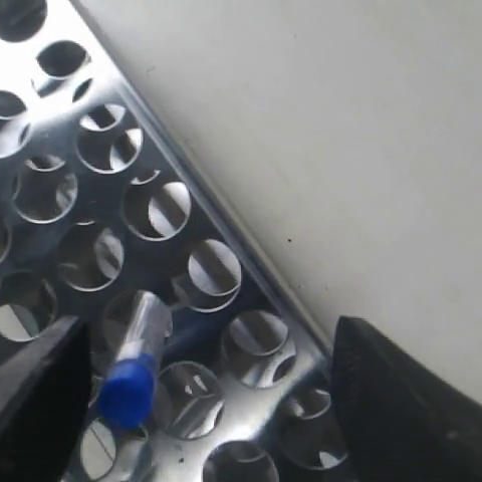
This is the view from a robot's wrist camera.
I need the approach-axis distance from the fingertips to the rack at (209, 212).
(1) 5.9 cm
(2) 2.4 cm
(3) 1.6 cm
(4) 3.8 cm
4
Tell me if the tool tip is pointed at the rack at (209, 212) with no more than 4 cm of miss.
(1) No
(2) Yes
2
